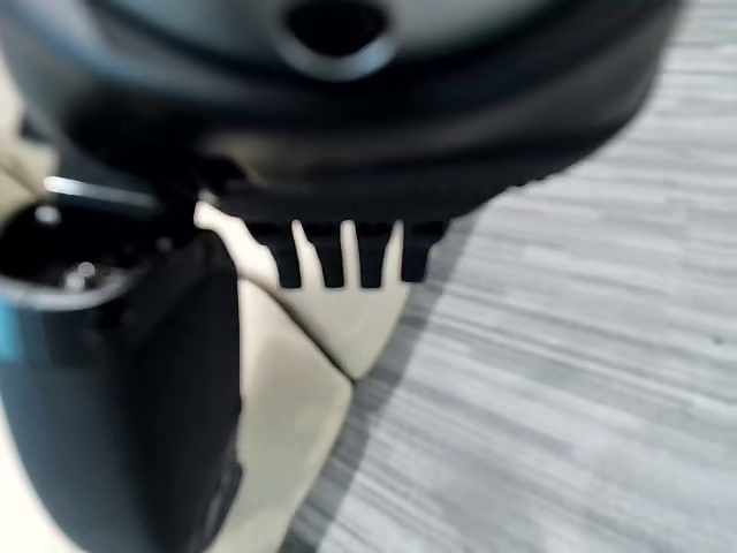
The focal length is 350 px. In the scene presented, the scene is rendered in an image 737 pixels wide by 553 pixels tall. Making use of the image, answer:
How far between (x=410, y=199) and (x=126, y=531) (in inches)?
3.49

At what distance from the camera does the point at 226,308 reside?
78 mm

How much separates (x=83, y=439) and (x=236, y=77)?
0.209 ft

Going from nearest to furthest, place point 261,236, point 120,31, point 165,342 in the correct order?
point 120,31, point 165,342, point 261,236

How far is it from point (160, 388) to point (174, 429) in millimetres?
11

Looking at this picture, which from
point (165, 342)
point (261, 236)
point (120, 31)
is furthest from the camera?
point (261, 236)

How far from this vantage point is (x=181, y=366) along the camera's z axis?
0.221 ft

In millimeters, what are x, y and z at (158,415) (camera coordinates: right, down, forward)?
(-39, 24, 65)

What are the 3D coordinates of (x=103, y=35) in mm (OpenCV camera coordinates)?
(-30, -29, 39)

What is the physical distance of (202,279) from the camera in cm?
6.9

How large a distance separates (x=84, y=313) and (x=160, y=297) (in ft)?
0.037

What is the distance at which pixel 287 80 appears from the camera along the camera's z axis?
0.043m

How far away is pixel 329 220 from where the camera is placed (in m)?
0.078

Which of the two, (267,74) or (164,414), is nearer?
(267,74)

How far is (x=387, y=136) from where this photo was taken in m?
0.049

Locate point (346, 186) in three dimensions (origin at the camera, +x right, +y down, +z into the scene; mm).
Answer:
(-4, -18, 62)

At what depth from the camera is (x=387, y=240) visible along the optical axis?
0.108 metres

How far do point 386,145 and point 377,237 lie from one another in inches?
2.17

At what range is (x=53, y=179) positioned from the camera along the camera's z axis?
57 millimetres

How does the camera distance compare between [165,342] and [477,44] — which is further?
[165,342]

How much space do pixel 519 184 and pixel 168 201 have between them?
0.064m

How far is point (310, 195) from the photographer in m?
0.065

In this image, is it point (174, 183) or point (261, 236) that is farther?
point (261, 236)
